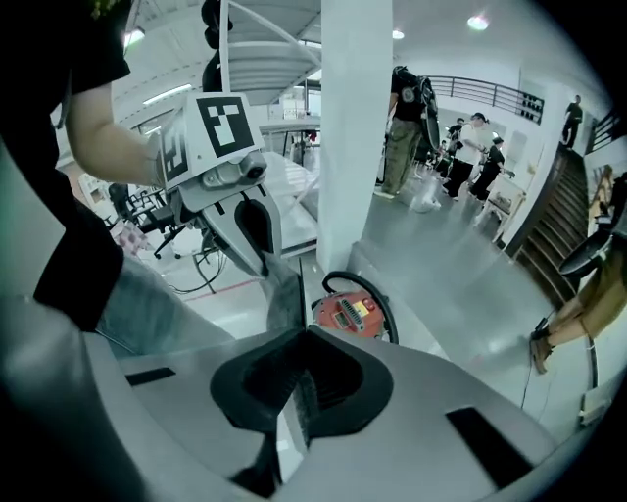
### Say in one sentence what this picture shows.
A wide fisheye view from a gripper shows a bright indoor space with several people, a staircase, a white pillar and a red device on the floor, while a person on the left holds another gripper with black-and-white markers.

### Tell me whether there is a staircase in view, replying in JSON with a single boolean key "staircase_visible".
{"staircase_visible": true}

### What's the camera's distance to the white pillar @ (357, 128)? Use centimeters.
55.0 cm

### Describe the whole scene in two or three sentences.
The camera looks out over a gripper's grey body and dark jaws into a bright, white-walled room with a shiny floor. On the left, someone in a dark top holds a similar device carrying black-and-white square markers, and a red machine with a black hose or handle sits near the base of a white pillar. Several people stand in the background, and stairs rise on the right.

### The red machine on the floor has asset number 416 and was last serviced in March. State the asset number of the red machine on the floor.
Asset number 416

